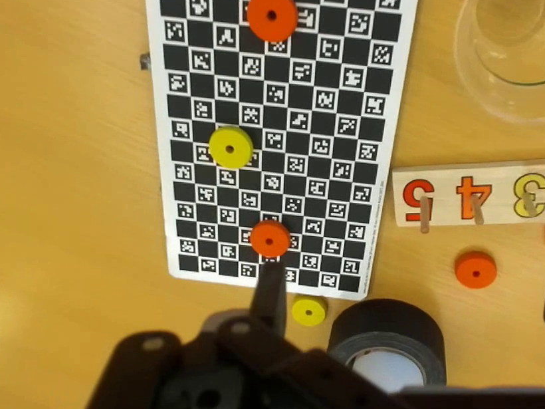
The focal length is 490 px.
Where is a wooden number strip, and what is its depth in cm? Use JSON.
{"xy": [501, 215], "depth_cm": 41.2}
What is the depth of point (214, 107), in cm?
39.9
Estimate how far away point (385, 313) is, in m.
0.47
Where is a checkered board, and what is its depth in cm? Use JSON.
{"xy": [324, 126], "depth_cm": 39.9}
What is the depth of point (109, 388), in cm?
9.3
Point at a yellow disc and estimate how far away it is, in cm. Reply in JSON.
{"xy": [238, 139], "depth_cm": 40.1}
